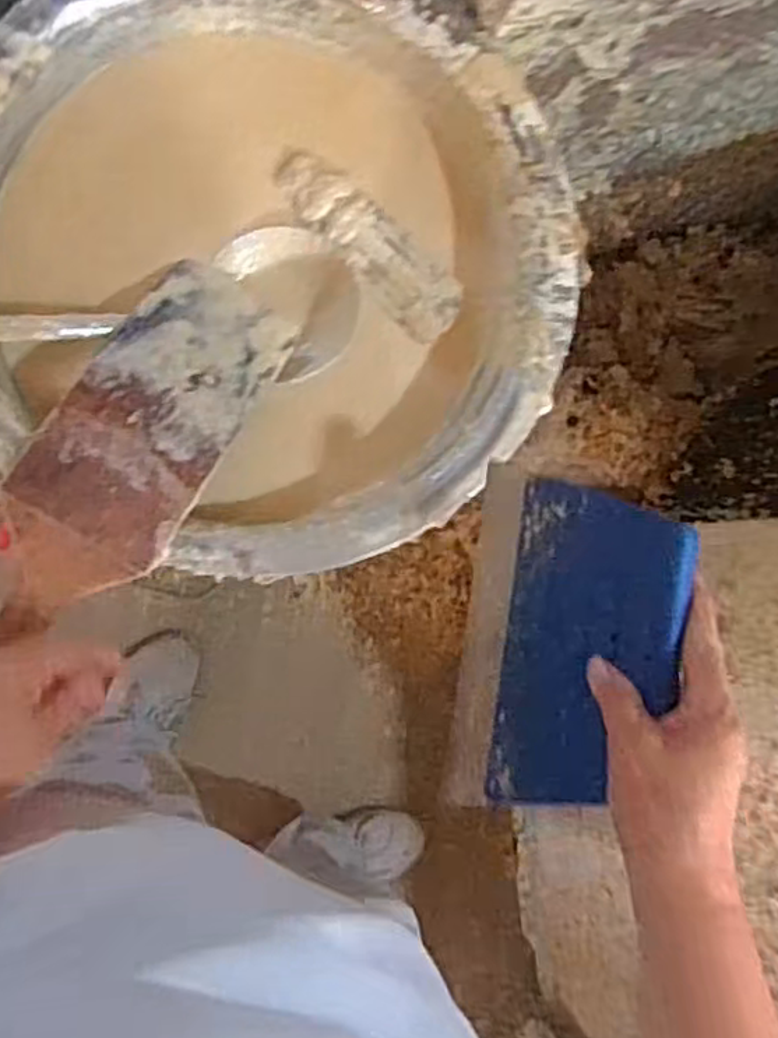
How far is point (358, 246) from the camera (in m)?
0.641
